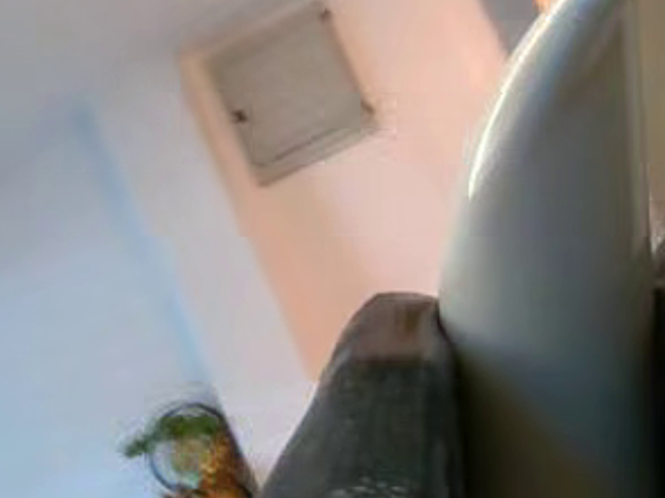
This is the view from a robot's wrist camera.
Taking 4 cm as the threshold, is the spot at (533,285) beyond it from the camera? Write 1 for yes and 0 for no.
1
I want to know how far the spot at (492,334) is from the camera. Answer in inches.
Around 3.1 in.
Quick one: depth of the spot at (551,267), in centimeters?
About 7.6 cm.
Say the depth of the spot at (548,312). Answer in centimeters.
Its depth is about 7.7 cm.
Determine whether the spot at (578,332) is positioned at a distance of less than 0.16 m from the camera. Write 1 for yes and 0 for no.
1
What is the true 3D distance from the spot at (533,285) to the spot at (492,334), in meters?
roughly 0.006 m
